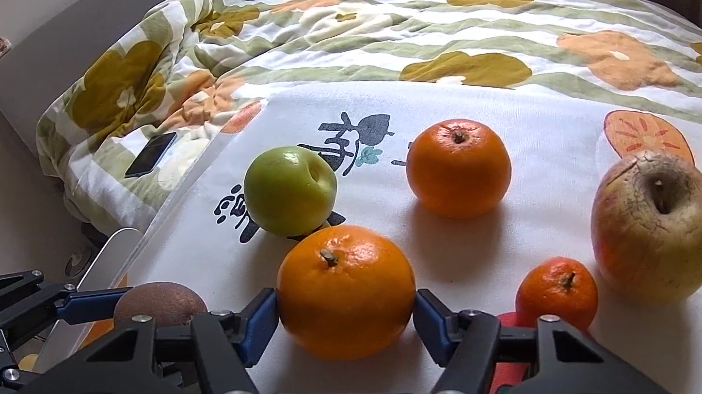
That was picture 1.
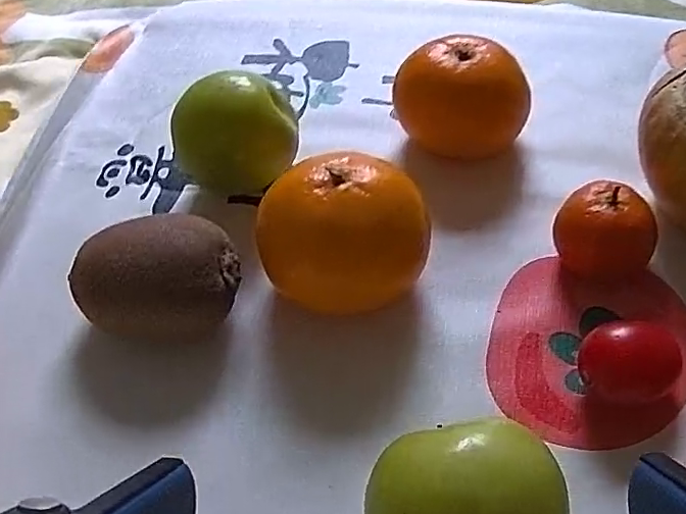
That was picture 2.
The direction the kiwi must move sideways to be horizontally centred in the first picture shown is right.
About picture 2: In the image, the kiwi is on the left.
